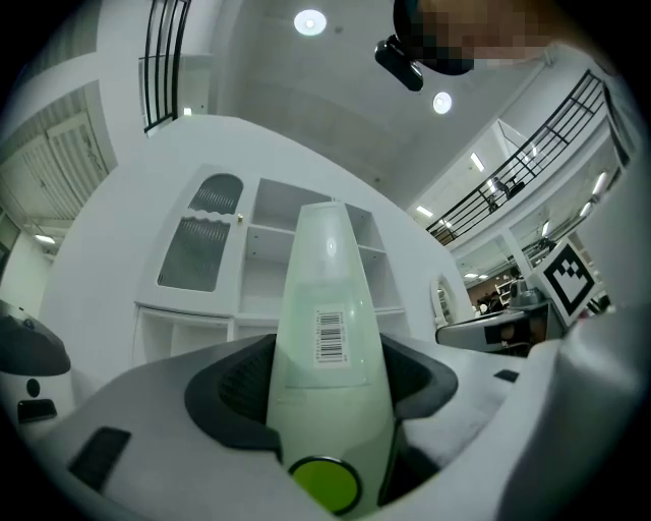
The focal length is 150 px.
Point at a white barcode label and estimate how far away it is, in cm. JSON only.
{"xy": [331, 346], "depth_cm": 6.9}
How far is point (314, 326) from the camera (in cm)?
7.9
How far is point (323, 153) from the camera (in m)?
4.104
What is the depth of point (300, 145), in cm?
164.6
